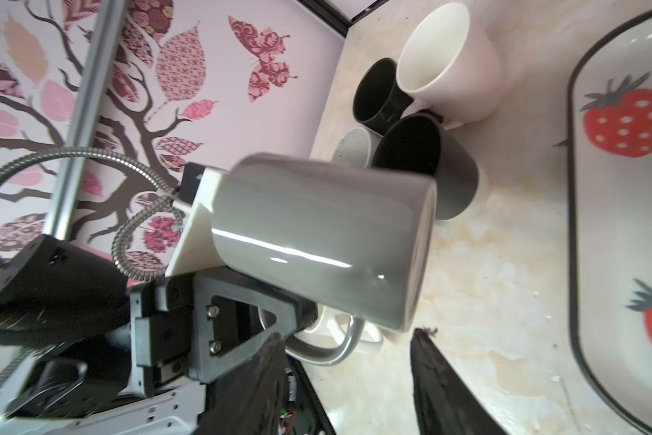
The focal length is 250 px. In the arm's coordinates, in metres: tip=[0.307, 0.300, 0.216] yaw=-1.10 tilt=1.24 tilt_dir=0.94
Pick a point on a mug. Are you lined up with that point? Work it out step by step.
Mug: at (450, 74)
Where the gripper would land, going straight down: (541, 350)
Gap right in the picture ≈ 0.036 m (measured in the arm's xy plane; from this camera angle, the point appears left of the landing spot)
Gap up in the picture ≈ 0.196 m
Picture right, in the arm's axes = (cos(yaw), sin(yaw)) = (cos(-1.10), sin(-1.10)) = (0.454, -0.891)
Picture up, in the arm's axes = (-sin(yaw), cos(yaw)) = (0.891, 0.454)
Move = gap right × picture right + gap up × picture up = 0.036 × (0.454, -0.891) + 0.196 × (0.891, 0.454) = (0.191, 0.057) m
Goal = tip + move = (0.307, 0.300) + (0.191, 0.057) = (0.498, 0.357) m
Length of the move = √(0.191² + 0.057²) = 0.199 m
Lined up (within 0.02 m)? 0.199 ≥ 0.02, so no
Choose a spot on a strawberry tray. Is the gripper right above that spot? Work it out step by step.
Strawberry tray: at (641, 80)
Where the gripper would land, going straight down: (541, 350)
Gap right in the picture ≈ 0.130 m
Gap up in the picture ≈ 0.163 m
Picture right, in the arm's axes = (cos(yaw), sin(yaw)) = (cos(-1.10), sin(-1.10)) = (0.454, -0.891)
Picture up, in the arm's axes = (-sin(yaw), cos(yaw)) = (0.891, 0.454)
Move = gap right × picture right + gap up × picture up = 0.130 × (0.454, -0.891) + 0.163 × (0.891, 0.454) = (0.204, -0.042) m
Goal = tip + move = (0.307, 0.300) + (0.204, -0.042) = (0.511, 0.258) m
Length of the move = √(0.204² + (-0.042)²) = 0.208 m
Lined up (within 0.02 m)? 0.208 ≥ 0.02, so no
